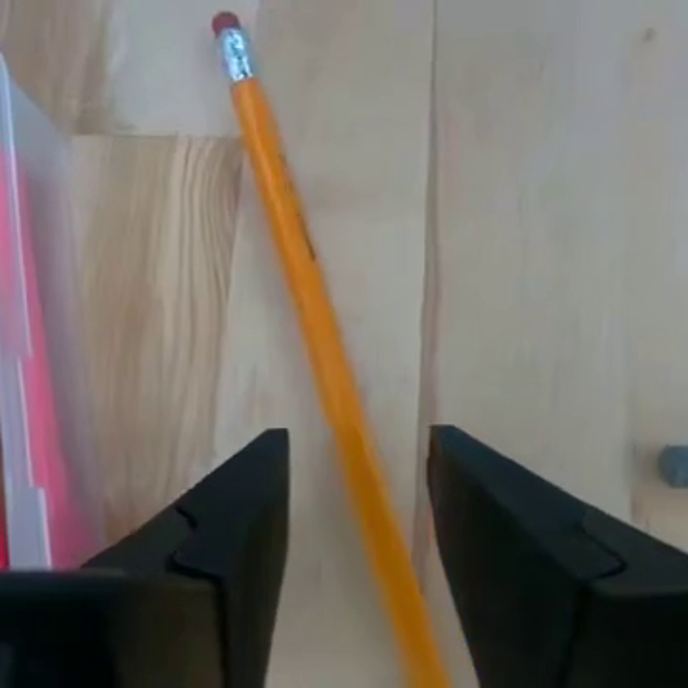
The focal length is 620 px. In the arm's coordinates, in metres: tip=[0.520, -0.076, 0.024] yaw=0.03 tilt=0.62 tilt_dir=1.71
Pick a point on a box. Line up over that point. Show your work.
Box: at (4, 228)
Where the gripper would land: (363, 467)
Gap right in the picture ≈ -0.078 m
Gap up in the picture ≈ 0.052 m
Picture right, in the arm's axes = (cos(yaw), sin(yaw)) = (cos(0.03), sin(0.03)) = (1.000, 0.030)
Picture up, in the arm's axes = (-sin(yaw), cos(yaw)) = (-0.030, 1.000)
Move = gap right · picture right + gap up · picture up = -0.078 · (1.000, 0.030) + 0.052 · (-0.030, 1.000) = (-0.080, 0.050) m
Goal = tip + move = (0.520, -0.076) + (-0.080, 0.050) = (0.440, -0.026) m
Distance to move = √((-0.080)² + 0.050²) = 0.094 m
Lined up before moving (within 0.02 m)? 0.094 ≥ 0.02, so no
